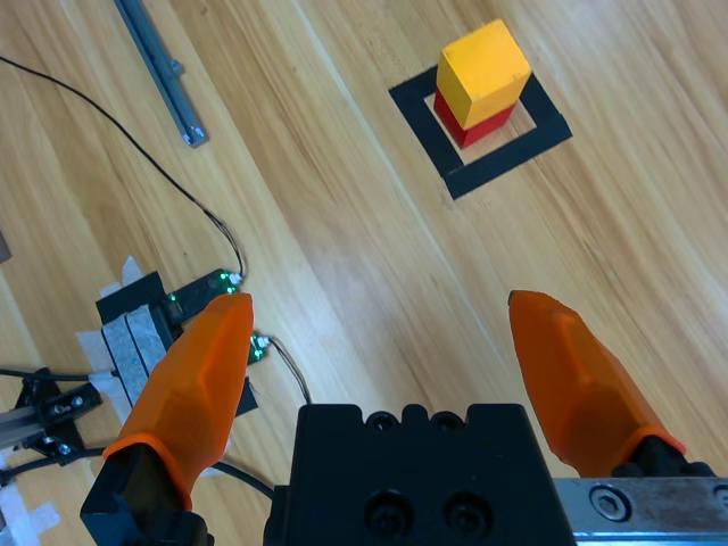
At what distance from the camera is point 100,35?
368mm

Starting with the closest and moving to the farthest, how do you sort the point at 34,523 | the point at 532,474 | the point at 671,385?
the point at 532,474
the point at 671,385
the point at 34,523

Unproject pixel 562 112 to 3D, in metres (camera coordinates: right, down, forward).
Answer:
(0.151, -0.129, 0.336)

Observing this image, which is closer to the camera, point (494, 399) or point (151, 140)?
point (494, 399)

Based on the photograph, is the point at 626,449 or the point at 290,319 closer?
the point at 626,449

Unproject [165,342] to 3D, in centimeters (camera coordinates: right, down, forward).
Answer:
(-14.5, 4.4, 32.4)

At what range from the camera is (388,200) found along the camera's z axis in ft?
1.117

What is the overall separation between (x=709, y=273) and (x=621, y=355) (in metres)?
0.087

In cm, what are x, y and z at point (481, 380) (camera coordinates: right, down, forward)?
(8.6, 7.1, 32.5)

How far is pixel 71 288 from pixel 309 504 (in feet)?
1.197

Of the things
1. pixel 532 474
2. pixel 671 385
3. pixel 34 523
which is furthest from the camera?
pixel 34 523

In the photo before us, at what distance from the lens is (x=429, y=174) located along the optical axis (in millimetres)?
340

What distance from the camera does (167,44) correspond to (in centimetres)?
36.3

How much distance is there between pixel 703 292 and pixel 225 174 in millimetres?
368

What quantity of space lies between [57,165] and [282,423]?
0.914 ft

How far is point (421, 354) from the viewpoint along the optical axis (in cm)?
32.9

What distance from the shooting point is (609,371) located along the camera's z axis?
0.101 metres

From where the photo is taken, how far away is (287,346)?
0.337m

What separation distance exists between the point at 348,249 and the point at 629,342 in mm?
216

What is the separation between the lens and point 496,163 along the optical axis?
0.337 m

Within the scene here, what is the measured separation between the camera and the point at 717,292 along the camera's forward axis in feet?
1.041

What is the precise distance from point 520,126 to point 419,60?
0.094 meters
